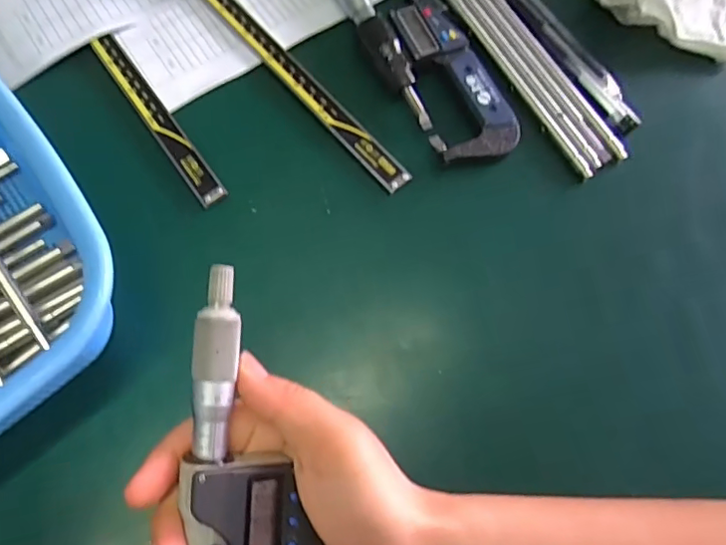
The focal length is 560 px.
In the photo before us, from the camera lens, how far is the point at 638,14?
35.9 cm

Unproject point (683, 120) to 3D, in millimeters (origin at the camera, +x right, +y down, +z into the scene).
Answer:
(183, -89, 364)

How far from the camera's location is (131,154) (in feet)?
1.056

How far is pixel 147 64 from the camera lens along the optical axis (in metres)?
0.343

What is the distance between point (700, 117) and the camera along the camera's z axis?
0.366 m

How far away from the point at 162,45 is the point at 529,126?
233 millimetres

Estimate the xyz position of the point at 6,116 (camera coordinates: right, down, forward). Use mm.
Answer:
(-173, -76, 250)

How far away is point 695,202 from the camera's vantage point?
13.31 inches

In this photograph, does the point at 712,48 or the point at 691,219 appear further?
the point at 712,48

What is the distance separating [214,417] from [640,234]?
0.253m

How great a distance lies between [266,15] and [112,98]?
114mm

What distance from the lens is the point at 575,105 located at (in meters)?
0.358

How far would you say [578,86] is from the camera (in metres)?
0.365

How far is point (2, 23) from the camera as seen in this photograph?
1.109 feet

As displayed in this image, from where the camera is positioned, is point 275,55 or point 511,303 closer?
point 511,303

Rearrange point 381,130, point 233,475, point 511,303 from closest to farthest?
point 233,475 < point 511,303 < point 381,130

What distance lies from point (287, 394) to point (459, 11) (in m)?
0.278

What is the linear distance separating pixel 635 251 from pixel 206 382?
0.246 m

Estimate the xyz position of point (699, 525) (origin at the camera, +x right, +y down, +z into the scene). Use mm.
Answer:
(128, 99, 242)

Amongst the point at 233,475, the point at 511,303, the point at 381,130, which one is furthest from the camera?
the point at 381,130

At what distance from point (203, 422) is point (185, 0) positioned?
0.289m

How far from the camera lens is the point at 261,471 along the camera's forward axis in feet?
0.700
